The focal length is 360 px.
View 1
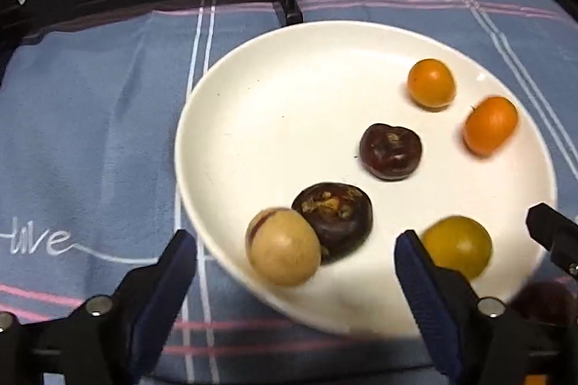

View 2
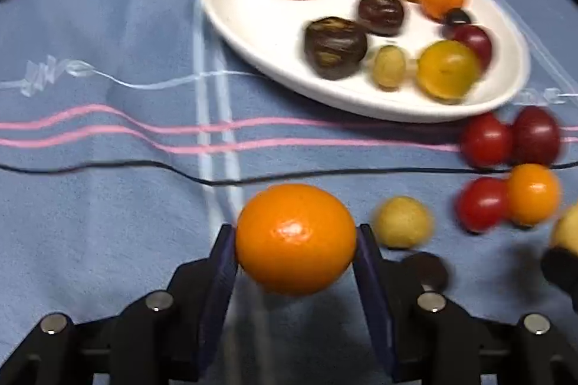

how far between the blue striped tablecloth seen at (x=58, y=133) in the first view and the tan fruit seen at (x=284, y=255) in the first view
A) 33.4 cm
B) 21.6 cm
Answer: B
